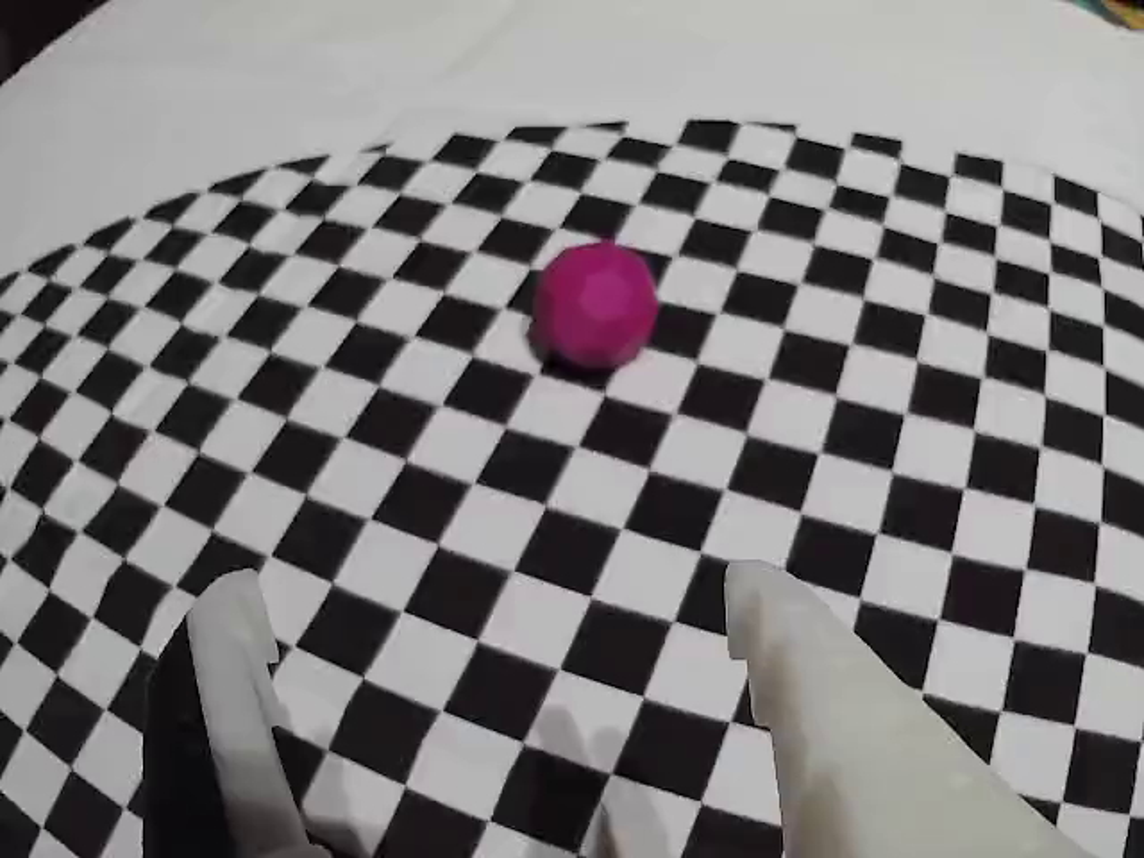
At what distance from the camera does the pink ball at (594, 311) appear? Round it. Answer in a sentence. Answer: Along the camera's viewing axis, the pink ball at (594, 311) is 0.25m out.
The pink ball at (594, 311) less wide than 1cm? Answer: No
